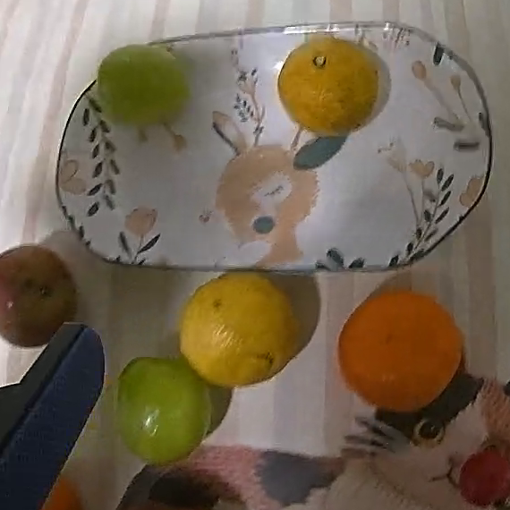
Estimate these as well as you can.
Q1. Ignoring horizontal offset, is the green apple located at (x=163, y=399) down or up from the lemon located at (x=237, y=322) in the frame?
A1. down

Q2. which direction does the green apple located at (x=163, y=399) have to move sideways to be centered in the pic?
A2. right

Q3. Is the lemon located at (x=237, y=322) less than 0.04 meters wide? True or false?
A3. false

